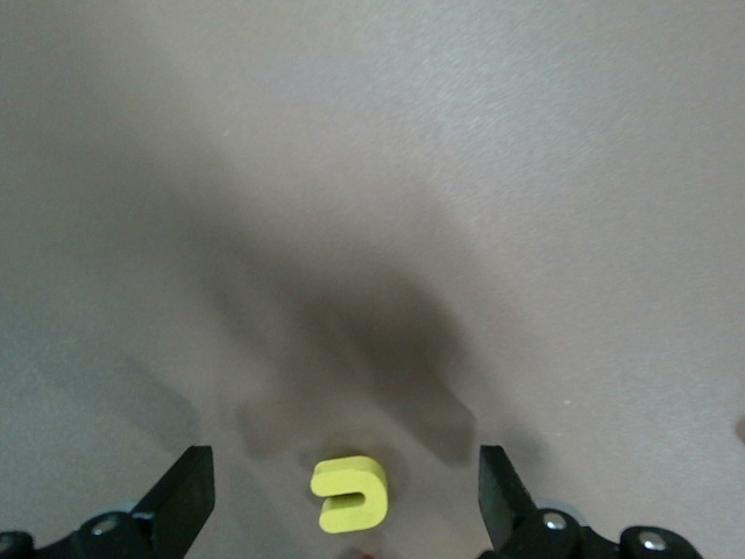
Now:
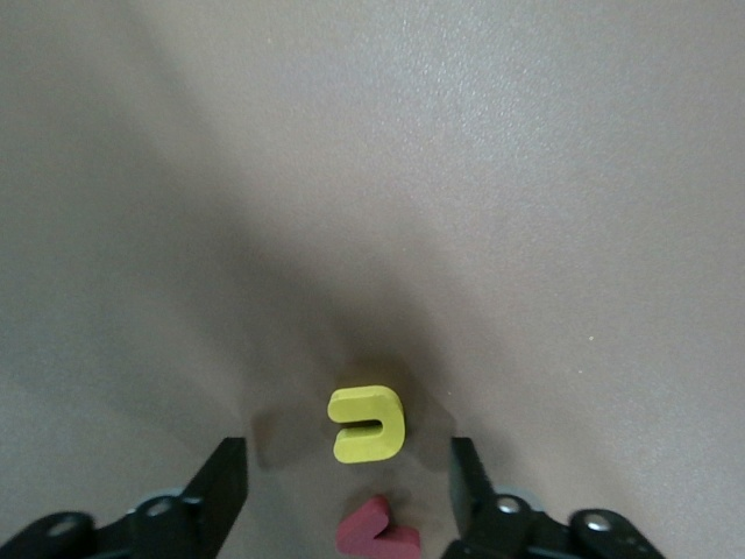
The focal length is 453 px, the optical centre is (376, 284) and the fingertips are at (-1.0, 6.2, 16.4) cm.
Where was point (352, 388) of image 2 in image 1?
[334, 459]
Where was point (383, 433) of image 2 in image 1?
[366, 504]
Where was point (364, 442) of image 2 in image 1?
[348, 514]
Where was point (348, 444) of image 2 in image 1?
[332, 516]
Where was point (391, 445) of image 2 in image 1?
[375, 515]
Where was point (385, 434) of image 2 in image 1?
[368, 505]
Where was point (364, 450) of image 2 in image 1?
[348, 520]
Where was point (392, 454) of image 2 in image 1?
[376, 523]
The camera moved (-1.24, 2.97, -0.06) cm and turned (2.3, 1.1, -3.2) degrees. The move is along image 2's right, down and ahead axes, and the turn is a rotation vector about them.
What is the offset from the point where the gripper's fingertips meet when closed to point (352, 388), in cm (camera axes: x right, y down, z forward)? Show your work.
Match in image 1: (334, 459)
Lens distortion: small
With the camera's turn undone = (334, 459) rotated by (-2.3, -1.1, 3.2) degrees = (314, 478)
Shift in y = 478 - 388 = 90 px
Pixels from centre = 478 - 284 = 194 px
Depth = (focal length * move down - pixels from centre * move ahead) / shift = (453 * 2.97 - 194 * (-0.06)) / 90 = (1345.41 - (-11.64)) / 90 = 1357.05 / 90 = 15.1 cm
Right of the camera = (x - centre x) * depth / focal length = (352 - 376) * 15.1 / 453 = -0.8 cm
Down from the camera = (y - centre y) * depth / focal length = (388 - 284) * 15.1 / 453 = 3.5 cm
From the fingertips = (right, down, depth) - fingertips = (-0.8, 3.5, 15.1) - (-1.0, 6.2, 16.4) = (0.2, -2.7, -1.3) cm
Between the fingers? no
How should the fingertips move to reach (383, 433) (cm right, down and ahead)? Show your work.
Match in image 1: (366, 504)
Lens distortion: small
With the camera's turn undone = (366, 504) rotated by (-2.3, -1.1, 3.2) degrees = (344, 526)
Shift in y = 526 - 433 = 93 px
Pixels from centre = 526 - 284 = 242 px
Depth = (focal length * move down - pixels from centre * move ahead) / shift = (453 * 2.97 - 242 * (-0.06)) / 93 = (1345.41 - (-14.52)) / 93 = 1359.93 / 93 = 14.6 cm
Right of the camera = (x - centre x) * depth / focal length = (383 - 376) * 14.6 / 453 = 0.2 cm
Down from the camera = (y - centre y) * depth / focal length = (433 - 284) * 14.6 / 453 = 4.8 cm
From the fingertips = (right, down, depth) - fingertips = (0.2, 4.8, 14.6) - (-1.0, 6.2, 16.4) = (1.2, -1.4, -1.8) cm
Between the fingers? maybe
